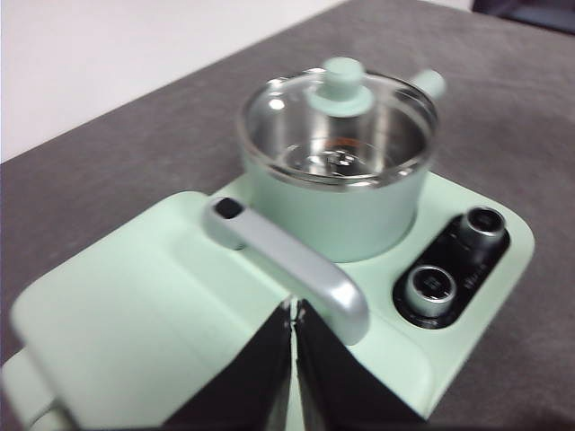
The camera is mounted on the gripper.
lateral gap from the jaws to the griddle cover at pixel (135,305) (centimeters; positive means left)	11.0
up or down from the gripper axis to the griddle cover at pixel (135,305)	down
